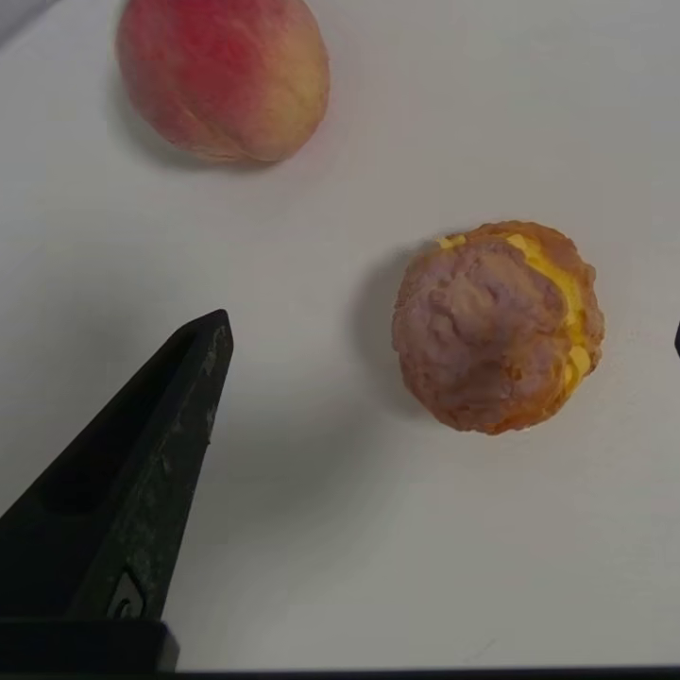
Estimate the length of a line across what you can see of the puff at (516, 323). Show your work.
Real size ≈ 7.2 cm
Opposite edges: (394, 349), (600, 307)
Apparent size = √((600 − 394)² + (349 − 307)²) = 210 px
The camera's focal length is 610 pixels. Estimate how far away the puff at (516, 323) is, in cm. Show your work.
Distance = focal length × real size / apparent size = 610 × 7.2 / 210 = 20.9 cm
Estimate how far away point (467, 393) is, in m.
0.196
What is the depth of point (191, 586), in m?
0.264
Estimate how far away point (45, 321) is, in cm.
27.9
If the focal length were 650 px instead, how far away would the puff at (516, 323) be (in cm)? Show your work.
Distance = focal length × real size / apparent size = 650 × 7.2 / 210 = 22.3 cm
